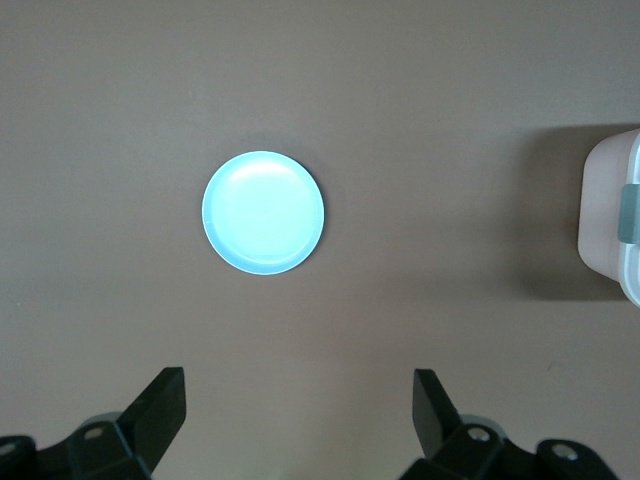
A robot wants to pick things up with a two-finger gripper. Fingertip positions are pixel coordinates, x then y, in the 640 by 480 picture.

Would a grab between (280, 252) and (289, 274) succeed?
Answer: Yes

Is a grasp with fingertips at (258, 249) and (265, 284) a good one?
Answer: Yes

